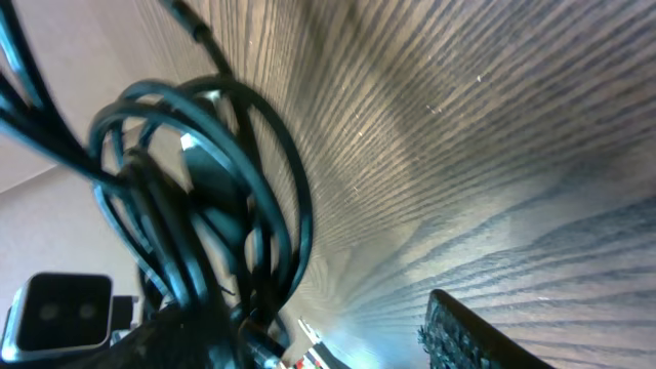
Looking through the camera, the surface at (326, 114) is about 0.16 meters away.
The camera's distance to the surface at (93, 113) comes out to 0.72 meters.
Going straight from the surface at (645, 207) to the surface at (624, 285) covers 0.03 meters.
